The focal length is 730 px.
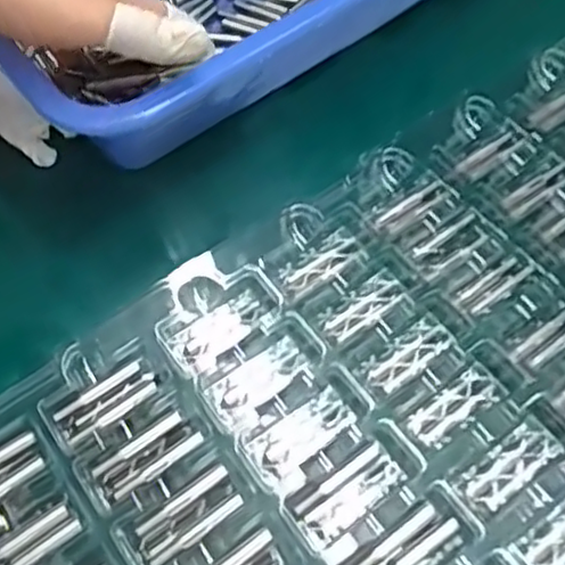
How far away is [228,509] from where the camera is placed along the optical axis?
301 millimetres

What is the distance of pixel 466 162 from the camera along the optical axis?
15.81 inches

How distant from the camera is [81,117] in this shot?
310 mm

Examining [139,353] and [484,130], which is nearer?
[139,353]

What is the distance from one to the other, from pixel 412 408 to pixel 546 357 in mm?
67

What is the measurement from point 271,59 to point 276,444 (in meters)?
0.187

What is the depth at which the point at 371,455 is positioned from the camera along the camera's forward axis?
12.39 inches

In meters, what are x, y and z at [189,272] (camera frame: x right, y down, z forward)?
(-0.044, -0.005, 0.340)

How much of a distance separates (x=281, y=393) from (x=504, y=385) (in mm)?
98

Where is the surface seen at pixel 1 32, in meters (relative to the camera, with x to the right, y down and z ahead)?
(-0.123, -0.109, 0.297)

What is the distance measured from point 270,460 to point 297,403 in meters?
0.027

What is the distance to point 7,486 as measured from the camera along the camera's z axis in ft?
0.982

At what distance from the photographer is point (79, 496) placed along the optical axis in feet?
0.998

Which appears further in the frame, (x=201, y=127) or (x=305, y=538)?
(x=201, y=127)

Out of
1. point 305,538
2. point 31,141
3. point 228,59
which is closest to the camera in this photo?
point 305,538

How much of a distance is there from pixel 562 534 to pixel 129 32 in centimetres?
26.7

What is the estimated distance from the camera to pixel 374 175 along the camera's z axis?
0.382m

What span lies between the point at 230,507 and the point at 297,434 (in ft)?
0.144

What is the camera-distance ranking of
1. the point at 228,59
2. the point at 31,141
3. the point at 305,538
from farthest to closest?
1. the point at 31,141
2. the point at 228,59
3. the point at 305,538

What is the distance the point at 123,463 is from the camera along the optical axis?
12.17 inches

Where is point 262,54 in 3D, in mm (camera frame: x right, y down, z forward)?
(-10, -110, 343)

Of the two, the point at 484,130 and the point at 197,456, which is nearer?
the point at 197,456

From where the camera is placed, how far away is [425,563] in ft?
0.977
